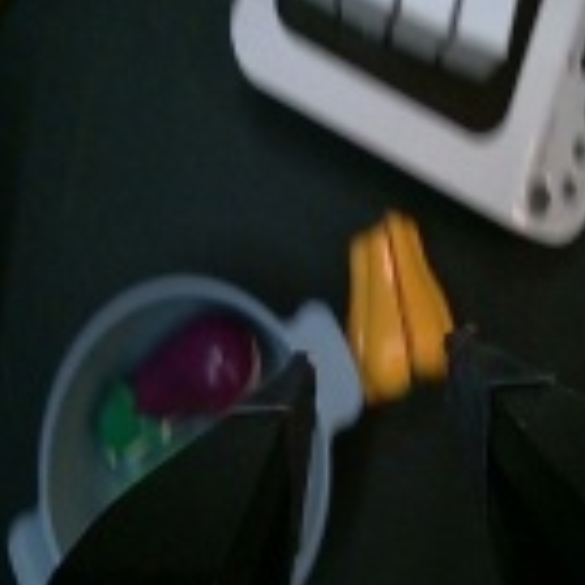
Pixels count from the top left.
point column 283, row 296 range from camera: 14.1 inches
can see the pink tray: no
